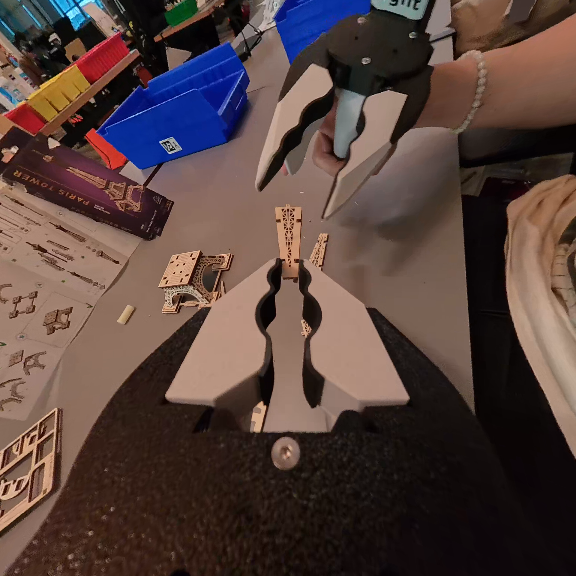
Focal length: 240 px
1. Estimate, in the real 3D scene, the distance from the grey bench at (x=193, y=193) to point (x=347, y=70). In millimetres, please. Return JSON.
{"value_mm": 353}
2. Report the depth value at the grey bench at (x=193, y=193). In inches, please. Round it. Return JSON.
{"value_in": 18}
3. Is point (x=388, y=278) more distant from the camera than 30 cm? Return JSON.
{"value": false}
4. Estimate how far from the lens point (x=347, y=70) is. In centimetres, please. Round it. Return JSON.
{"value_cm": 18}
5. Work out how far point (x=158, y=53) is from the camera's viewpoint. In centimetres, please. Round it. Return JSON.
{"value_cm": 278}
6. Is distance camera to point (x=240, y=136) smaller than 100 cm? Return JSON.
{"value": true}
